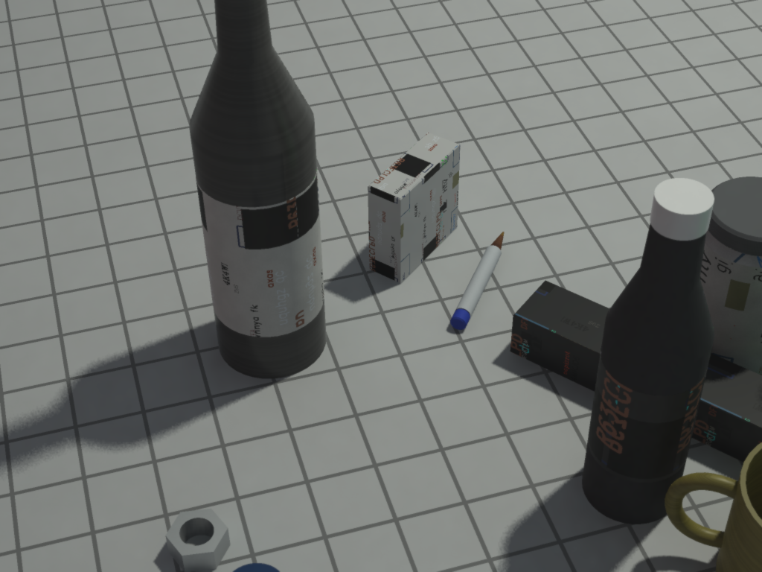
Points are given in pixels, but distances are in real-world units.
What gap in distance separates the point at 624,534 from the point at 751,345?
15.7cm

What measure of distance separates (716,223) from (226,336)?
32.8 cm

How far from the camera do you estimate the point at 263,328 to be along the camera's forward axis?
85.0 cm

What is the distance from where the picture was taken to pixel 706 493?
0.81 meters

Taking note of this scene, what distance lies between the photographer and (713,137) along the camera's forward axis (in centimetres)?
108.3

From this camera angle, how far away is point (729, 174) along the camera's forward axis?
3.430 feet

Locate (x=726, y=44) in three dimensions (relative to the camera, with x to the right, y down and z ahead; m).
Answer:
(0.319, -0.223, 1.191)

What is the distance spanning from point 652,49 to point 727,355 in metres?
0.43

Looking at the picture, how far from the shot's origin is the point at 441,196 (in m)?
0.95

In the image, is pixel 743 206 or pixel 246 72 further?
pixel 743 206

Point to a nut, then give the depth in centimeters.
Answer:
(193, 528), 78.0 centimeters

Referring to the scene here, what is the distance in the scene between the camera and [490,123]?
1102mm

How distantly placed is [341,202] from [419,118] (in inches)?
5.21

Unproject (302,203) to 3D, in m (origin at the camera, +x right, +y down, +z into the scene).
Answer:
(-0.048, -0.051, 0.797)

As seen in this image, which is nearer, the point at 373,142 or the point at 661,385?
the point at 661,385

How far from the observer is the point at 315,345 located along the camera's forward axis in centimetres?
88.5

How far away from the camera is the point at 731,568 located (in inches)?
28.76

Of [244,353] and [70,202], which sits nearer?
[244,353]

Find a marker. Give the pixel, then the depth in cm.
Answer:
(477,284), 93.3 cm
